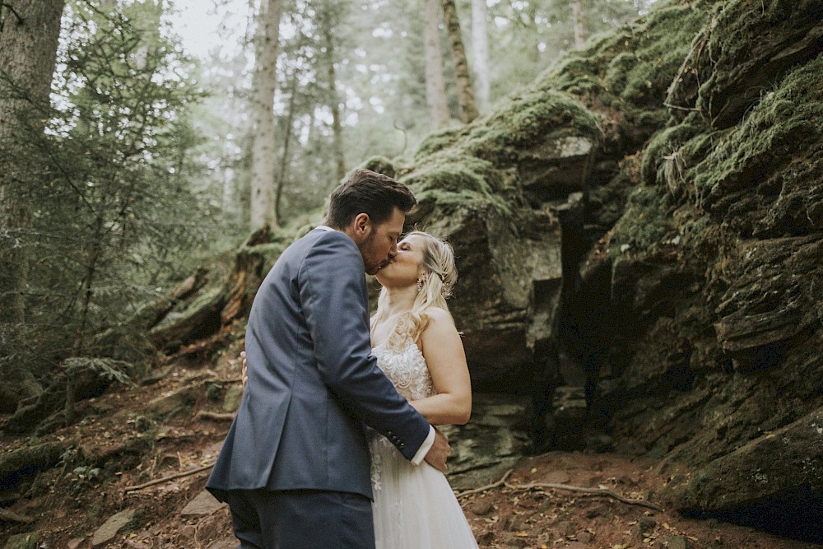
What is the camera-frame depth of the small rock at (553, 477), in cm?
561.3
